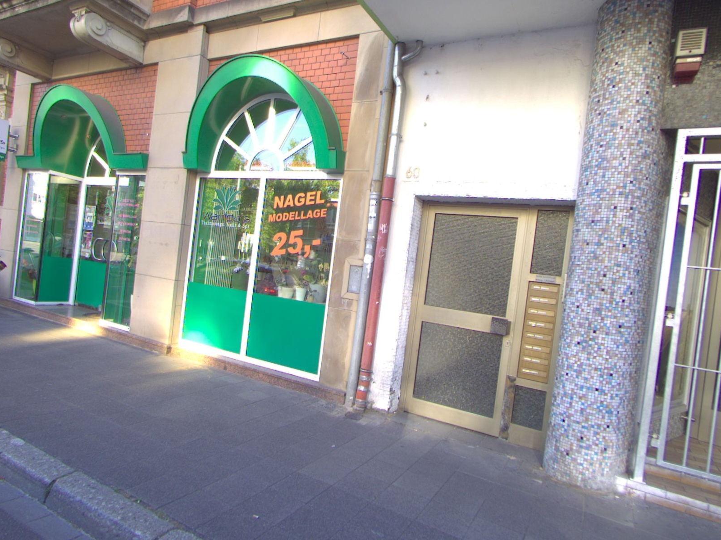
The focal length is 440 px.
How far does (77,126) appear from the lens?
756 cm

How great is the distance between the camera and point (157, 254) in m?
6.10

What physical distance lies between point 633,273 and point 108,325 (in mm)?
6719

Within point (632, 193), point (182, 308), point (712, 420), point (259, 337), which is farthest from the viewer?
point (182, 308)

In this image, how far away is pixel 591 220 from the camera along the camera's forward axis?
135 inches

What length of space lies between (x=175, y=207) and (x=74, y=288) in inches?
144

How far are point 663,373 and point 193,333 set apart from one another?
5210 millimetres

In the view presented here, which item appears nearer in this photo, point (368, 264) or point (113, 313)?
point (368, 264)

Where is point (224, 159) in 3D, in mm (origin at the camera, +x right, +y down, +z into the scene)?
(-1843, -1443, 6057)

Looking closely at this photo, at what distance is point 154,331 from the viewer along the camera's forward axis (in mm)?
6008

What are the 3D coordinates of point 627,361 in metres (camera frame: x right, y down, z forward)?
(2.00, 0.66, 3.31)

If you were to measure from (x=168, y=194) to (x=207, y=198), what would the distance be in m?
0.52

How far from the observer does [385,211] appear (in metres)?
4.53

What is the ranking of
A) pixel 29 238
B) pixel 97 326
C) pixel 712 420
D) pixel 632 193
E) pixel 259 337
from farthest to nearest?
pixel 29 238 → pixel 97 326 → pixel 259 337 → pixel 712 420 → pixel 632 193

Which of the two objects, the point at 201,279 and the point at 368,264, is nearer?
the point at 368,264

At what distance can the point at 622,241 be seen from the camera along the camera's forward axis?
130 inches

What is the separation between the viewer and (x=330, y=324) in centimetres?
487

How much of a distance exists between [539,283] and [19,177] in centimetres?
883

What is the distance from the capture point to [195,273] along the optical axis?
612cm

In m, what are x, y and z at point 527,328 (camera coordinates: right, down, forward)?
(1.59, 0.54, 4.25)

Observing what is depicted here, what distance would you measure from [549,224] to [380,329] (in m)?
1.93

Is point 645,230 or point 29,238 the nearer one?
point 645,230

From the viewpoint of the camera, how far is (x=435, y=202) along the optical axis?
4698mm
